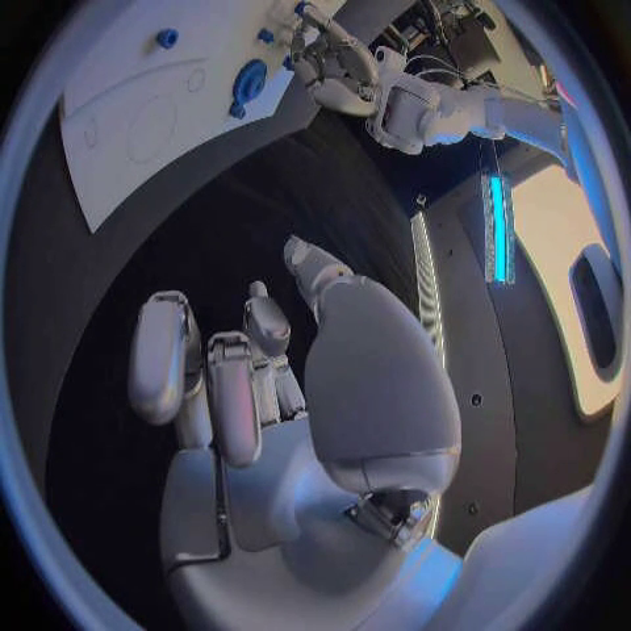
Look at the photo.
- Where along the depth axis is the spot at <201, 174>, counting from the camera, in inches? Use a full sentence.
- Along the camera's viewing axis, the spot at <201, 174> is 10 in out.
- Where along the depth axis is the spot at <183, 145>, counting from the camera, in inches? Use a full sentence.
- Along the camera's viewing axis, the spot at <183, 145> is 6 in out.
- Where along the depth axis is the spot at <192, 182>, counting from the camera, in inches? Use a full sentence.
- Along the camera's viewing axis, the spot at <192, 182> is 9 in out.
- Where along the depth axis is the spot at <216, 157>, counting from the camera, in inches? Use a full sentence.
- Along the camera's viewing axis, the spot at <216, 157> is 10 in out.
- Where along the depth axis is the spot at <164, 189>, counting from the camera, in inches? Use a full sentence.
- Along the camera's viewing axis, the spot at <164, 189> is 7 in out.
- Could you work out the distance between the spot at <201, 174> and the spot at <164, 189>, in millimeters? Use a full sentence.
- Between the spot at <201, 174> and the spot at <164, 189>, the distance is 89 mm.
